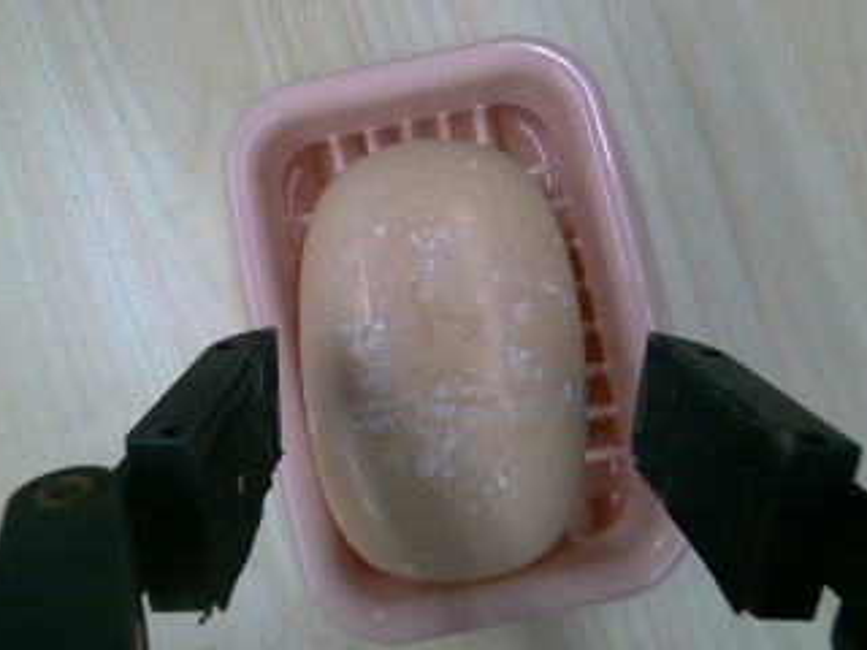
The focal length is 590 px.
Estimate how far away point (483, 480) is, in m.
0.113
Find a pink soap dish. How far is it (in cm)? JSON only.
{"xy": [502, 93], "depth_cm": 13.2}
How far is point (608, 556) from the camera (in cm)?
12.4
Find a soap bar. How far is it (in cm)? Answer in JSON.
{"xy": [442, 353], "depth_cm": 11.4}
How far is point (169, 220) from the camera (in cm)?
16.2
